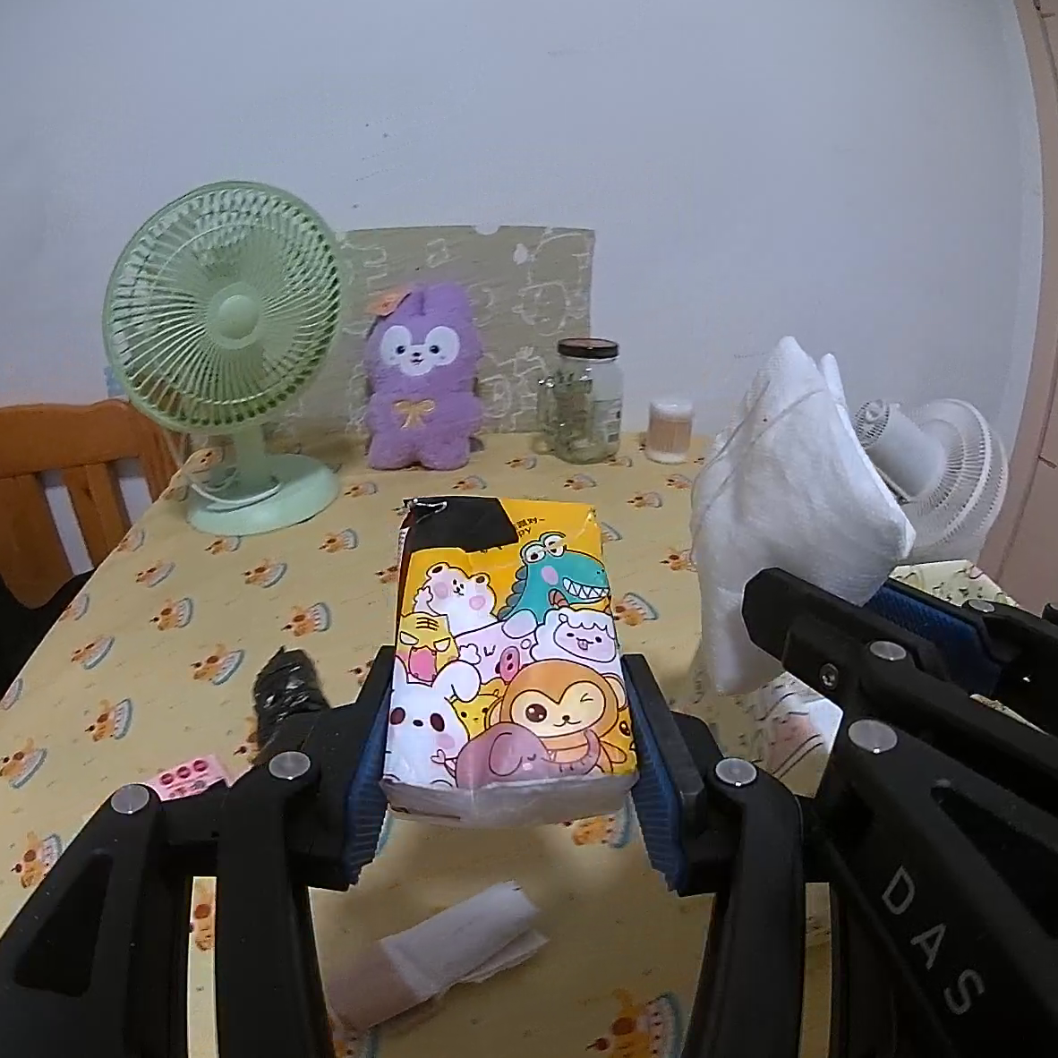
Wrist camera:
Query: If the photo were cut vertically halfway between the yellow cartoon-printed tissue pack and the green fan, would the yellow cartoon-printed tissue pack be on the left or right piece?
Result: Right.
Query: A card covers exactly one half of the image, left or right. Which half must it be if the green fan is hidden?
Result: Left.
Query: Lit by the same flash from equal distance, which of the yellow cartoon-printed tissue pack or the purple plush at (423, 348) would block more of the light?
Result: The purple plush.
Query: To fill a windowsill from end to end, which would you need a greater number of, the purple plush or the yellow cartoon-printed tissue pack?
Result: The yellow cartoon-printed tissue pack.
